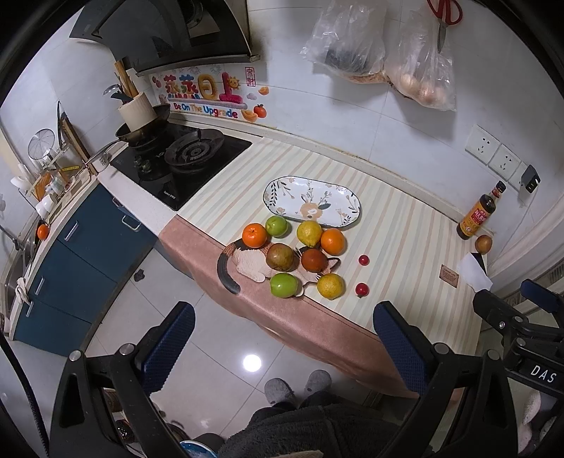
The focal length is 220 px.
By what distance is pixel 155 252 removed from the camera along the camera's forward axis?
4.729 feet

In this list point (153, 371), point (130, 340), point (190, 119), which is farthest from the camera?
point (130, 340)

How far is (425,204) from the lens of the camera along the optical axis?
24.32 inches

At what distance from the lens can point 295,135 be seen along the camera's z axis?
2.436 ft

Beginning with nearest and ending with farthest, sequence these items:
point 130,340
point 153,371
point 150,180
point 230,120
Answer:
1. point 153,371
2. point 150,180
3. point 230,120
4. point 130,340

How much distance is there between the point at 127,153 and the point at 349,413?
1339 millimetres

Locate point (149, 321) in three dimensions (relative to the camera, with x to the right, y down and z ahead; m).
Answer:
(-0.902, 0.552, 1.176)

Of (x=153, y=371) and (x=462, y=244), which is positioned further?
(x=462, y=244)

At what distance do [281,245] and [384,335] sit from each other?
0.398 meters

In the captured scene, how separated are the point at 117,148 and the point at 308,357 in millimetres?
1620

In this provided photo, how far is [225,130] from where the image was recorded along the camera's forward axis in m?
0.859

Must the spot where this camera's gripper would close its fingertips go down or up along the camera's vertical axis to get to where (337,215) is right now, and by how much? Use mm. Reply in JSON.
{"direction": "up", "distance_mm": 102}

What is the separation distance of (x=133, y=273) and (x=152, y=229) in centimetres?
107.4

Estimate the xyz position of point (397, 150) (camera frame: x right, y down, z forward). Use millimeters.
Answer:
(351, -276, 561)

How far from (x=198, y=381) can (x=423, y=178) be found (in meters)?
1.453

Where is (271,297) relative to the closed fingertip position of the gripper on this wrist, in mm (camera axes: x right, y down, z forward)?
(-27, 97, 354)

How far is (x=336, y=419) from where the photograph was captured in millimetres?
286

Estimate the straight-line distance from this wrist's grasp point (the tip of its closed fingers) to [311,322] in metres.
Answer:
0.359

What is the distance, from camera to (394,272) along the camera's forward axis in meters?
0.504

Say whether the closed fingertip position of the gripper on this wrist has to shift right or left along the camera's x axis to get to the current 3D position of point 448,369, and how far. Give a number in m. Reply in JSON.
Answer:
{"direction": "right", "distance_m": 0.062}

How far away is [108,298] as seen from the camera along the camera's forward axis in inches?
45.69

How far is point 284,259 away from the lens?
0.474m

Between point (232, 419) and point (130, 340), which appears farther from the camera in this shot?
point (130, 340)

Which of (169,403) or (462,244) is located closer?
(462,244)

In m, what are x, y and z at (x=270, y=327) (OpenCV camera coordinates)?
(-0.034, 0.230, 0.533)

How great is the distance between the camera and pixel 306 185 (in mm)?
640

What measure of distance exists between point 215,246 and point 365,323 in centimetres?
42.2
